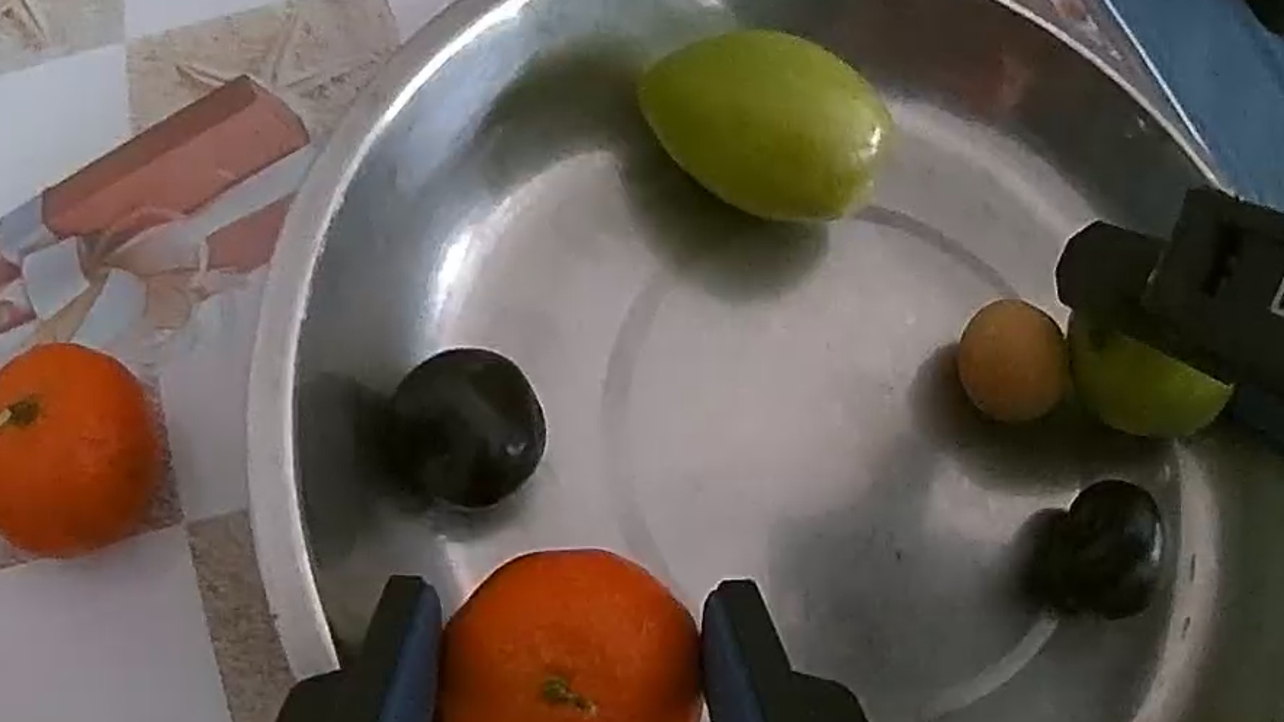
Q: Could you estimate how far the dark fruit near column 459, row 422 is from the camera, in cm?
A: 14.4 cm
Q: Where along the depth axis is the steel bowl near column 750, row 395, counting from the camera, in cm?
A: 17.5 cm
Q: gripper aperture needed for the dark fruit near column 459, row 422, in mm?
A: 27 mm
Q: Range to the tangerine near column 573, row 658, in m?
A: 0.104 m
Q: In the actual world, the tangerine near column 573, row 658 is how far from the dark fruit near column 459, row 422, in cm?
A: 5.1 cm
